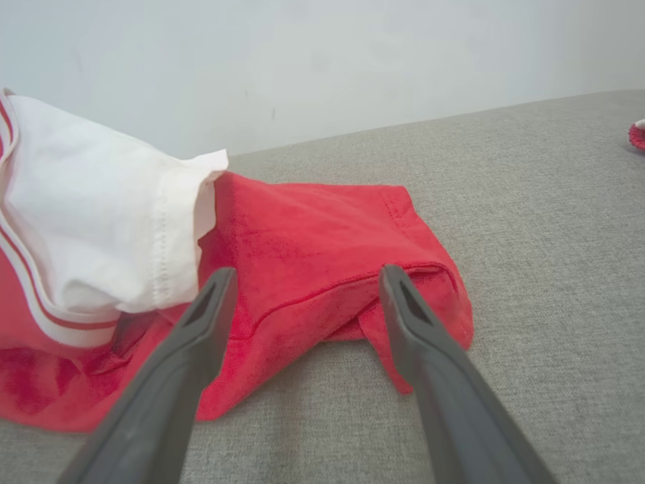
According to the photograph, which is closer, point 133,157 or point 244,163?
point 133,157

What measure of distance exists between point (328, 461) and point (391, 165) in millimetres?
232

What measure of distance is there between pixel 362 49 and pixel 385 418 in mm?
512

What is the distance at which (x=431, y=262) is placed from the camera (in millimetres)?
140

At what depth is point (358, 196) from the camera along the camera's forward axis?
239 millimetres

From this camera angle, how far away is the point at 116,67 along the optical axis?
53.9cm

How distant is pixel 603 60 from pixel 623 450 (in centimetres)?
58.9

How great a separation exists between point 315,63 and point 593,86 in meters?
0.407

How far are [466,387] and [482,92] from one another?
57.2 cm

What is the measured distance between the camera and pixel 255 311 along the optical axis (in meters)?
0.155

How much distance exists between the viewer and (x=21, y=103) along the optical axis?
0.179 metres

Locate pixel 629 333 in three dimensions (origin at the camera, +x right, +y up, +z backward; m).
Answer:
(0.130, -0.038, -0.144)

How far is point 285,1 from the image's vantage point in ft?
1.606

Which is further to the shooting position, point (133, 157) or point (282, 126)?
point (282, 126)

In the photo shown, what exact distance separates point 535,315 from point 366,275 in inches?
3.30

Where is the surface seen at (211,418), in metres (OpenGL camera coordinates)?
(-0.047, -0.074, -0.144)

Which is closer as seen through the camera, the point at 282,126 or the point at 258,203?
the point at 258,203

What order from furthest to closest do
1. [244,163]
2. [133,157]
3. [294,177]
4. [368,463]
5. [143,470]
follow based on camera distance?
[244,163], [294,177], [133,157], [368,463], [143,470]

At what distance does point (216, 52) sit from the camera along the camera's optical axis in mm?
527

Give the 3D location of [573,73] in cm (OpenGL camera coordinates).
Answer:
(36.1, 24.2, -51.8)

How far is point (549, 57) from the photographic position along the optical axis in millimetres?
509

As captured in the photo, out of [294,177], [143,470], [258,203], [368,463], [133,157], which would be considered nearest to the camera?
[143,470]

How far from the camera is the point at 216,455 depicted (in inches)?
5.41
